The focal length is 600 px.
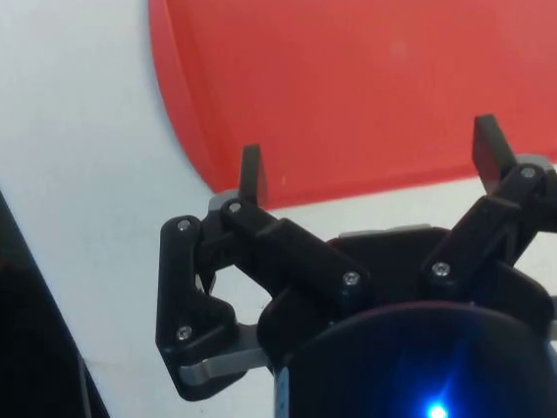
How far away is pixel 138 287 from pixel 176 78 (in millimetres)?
269

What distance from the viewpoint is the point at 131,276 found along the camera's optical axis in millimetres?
644

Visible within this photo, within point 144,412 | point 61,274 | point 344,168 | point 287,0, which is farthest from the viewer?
point 144,412

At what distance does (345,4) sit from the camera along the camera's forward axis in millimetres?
473

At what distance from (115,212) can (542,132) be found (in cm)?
40.9

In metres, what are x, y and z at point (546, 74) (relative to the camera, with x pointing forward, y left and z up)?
(0.510, -0.226, 0.113)

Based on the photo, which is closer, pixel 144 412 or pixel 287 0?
pixel 287 0

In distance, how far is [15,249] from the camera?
5.114 feet

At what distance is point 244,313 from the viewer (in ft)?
2.234

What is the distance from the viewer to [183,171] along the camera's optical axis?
0.566m

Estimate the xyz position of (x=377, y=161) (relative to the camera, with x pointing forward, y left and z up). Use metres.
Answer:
(0.561, -0.093, 0.044)

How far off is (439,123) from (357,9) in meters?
0.130

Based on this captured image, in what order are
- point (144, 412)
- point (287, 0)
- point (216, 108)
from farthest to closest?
point (144, 412), point (216, 108), point (287, 0)

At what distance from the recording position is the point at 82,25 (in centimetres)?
48.3

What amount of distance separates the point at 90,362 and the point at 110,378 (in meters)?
0.037

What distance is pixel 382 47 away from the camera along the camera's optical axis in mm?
494

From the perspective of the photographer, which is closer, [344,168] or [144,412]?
[344,168]

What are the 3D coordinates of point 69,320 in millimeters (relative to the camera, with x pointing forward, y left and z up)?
(683, 238, -127)

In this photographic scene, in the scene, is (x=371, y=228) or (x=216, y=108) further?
(x=371, y=228)

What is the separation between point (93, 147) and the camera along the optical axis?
548 mm

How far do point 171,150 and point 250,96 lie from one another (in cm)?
9.3

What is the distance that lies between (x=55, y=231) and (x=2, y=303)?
1194mm

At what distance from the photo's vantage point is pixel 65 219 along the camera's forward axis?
1.957ft
